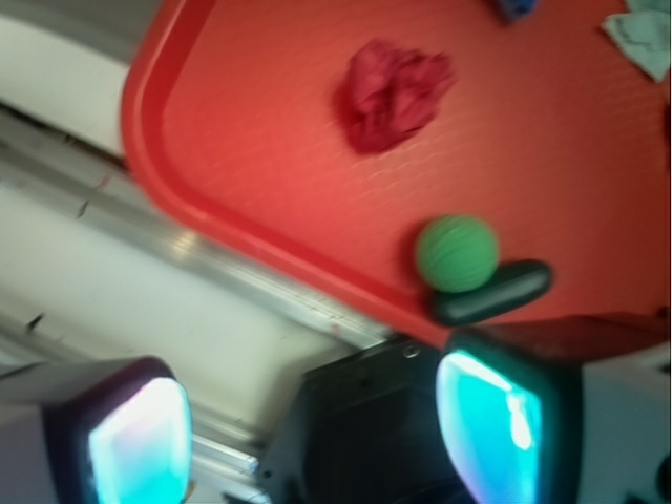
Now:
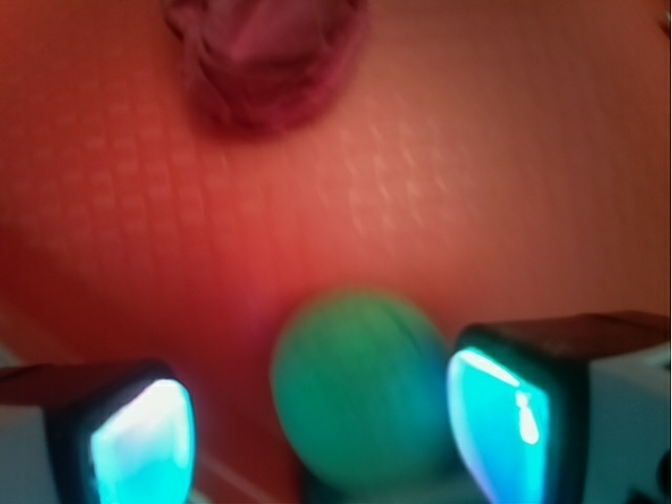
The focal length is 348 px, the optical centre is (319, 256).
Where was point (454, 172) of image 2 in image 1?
[478, 149]
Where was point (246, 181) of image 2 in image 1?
[378, 172]
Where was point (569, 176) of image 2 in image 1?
[536, 139]
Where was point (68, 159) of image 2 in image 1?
[283, 177]
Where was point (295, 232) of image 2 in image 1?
[406, 194]
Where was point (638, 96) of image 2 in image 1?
[572, 84]
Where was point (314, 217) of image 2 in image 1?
[414, 185]
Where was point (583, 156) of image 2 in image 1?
[542, 127]
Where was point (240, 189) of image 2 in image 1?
[376, 177]
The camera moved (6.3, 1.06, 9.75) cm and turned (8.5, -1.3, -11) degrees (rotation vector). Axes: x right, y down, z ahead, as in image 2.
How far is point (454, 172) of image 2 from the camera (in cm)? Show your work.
Match in image 1: (478, 149)
Lens distortion: small
Without the rotation = (478, 149) rotated by (-8.5, 1.3, 11) degrees = (496, 234)
Shift in y = 234 - 172 = 62 px
Pixels from centre = 234 - 256 = -22 px
Depth = (focal length · move down - pixels from centre · move ahead) / shift = (348 · 1.06 - (-22) · 9.75) / 62 = (368.88 - (-214.5)) / 62 = 583.38 / 62 = 9.4 cm
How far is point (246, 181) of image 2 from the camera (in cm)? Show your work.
Match in image 1: (378, 172)
Lens distortion: small
Without the rotation = (378, 172) rotated by (-8.5, 1.3, 11) degrees = (395, 238)
Shift in x = 395 - 246 = 149 px
Pixels from centre = 395 - 319 = 76 px
Depth = (focal length · move right - pixels from centre · move ahead) / shift = (348 · 6.3 - 76 · 9.75) / 149 = (2192.4 - 741) / 149 = 1451.4 / 149 = 9.7 cm
